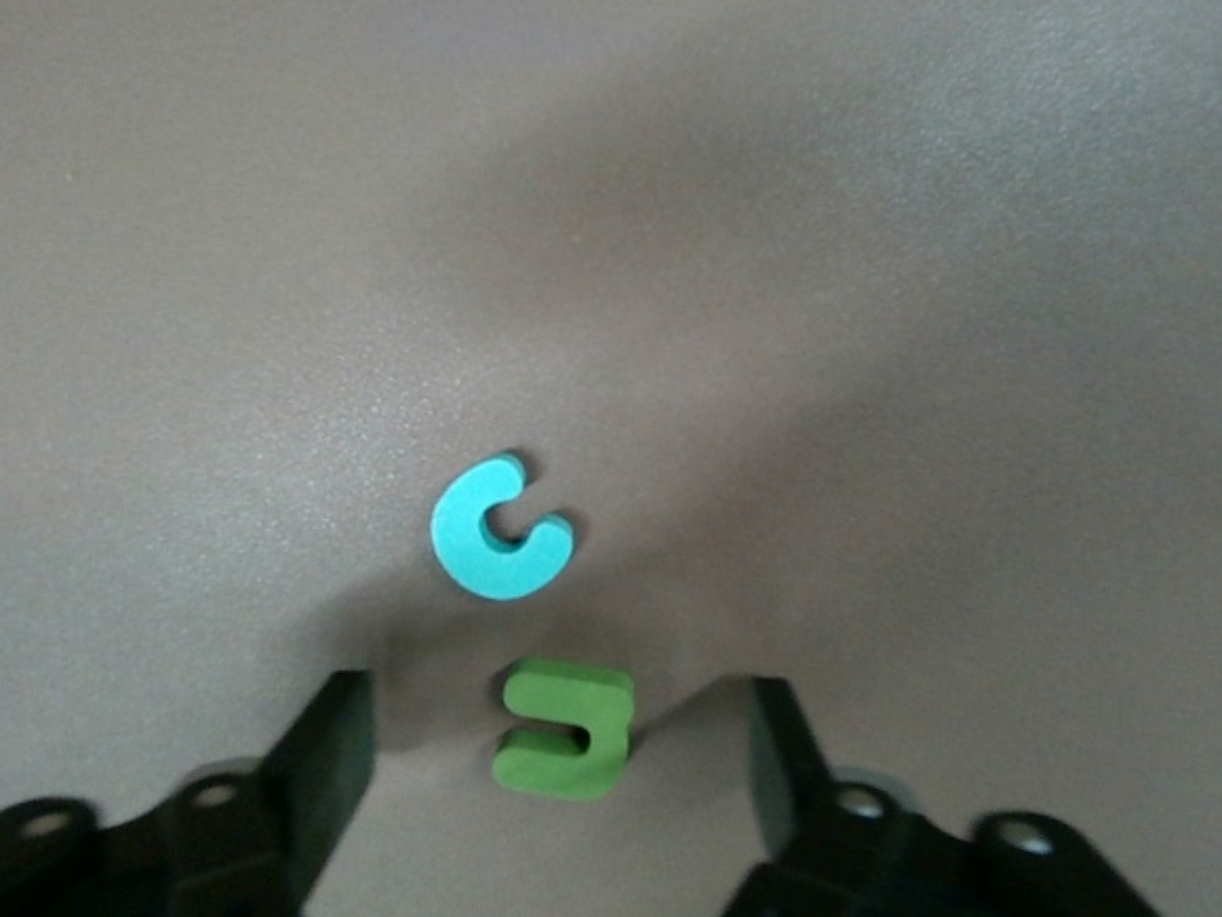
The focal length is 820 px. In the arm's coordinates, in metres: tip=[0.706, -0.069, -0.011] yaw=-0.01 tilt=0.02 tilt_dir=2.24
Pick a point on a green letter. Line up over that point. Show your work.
Green letter: pixel (565, 730)
Spot straight below the gripper: (560, 729)
Error right in the image ≈ 0.002 m
Error up in the image ≈ 0.003 m
Image right, in the arm's axes = (cos(yaw), sin(yaw)) = (cos(-0.01), sin(-0.01)) = (1.000, -0.010)
Image up, in the arm's axes = (-sin(yaw), cos(yaw)) = (0.010, 1.000)
Move = error right × image right + error up × image up = 0.002 × (1.000, -0.010) + 0.003 × (0.010, 1.000) = (0.002, 0.003) m
Goal = tip + move = (0.706, -0.069) + (0.002, 0.003) = (0.708, -0.066) m
Distance to move = √(0.002² + 0.003²) = 0.004 m
Lined up to begin with (within 0.02 m)? 0.004 < 0.02, so yes
